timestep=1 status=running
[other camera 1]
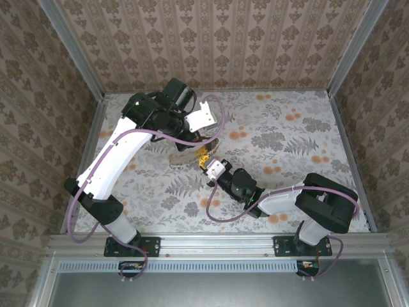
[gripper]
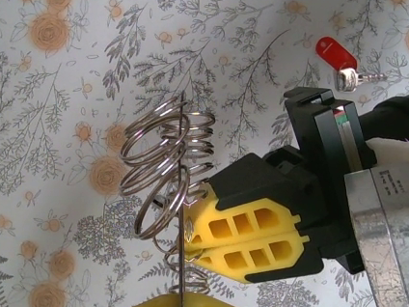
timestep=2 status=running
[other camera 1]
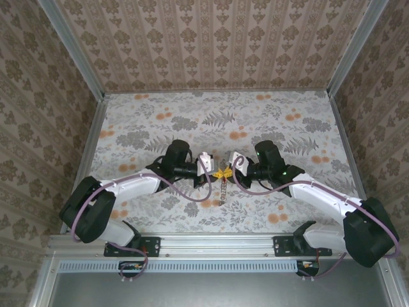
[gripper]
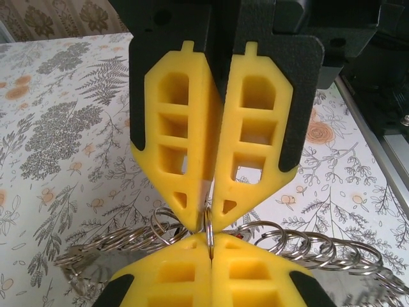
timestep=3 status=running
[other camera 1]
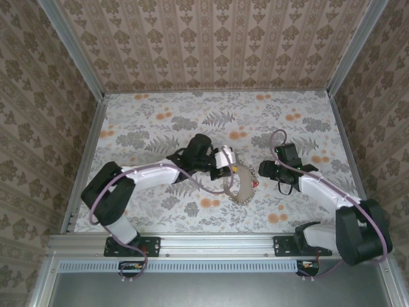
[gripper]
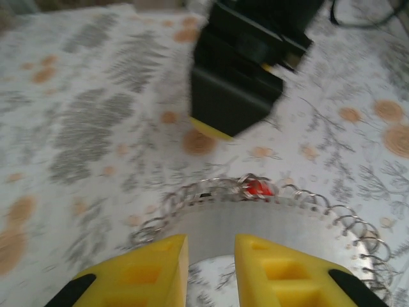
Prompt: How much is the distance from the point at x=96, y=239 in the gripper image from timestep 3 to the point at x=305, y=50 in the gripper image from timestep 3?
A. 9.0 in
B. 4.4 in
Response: A

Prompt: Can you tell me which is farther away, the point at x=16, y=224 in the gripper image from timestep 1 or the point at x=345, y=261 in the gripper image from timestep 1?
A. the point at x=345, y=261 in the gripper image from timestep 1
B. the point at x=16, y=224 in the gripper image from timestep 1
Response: B

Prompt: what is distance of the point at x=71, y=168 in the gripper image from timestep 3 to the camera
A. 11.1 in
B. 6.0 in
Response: A

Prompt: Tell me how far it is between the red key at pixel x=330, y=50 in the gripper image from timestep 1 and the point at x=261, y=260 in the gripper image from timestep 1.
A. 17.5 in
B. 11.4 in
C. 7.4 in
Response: B

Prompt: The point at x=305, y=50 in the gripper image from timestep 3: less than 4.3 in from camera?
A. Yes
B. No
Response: B

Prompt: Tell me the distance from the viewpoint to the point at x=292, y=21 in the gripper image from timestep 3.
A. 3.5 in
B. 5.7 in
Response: B

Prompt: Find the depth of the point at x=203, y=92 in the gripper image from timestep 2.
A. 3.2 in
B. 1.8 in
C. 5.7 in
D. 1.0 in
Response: A

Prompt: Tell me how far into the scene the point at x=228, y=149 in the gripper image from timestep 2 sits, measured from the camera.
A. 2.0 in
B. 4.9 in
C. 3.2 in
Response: C

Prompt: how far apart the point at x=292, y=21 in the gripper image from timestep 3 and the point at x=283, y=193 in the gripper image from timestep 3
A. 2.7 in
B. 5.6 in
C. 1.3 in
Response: B

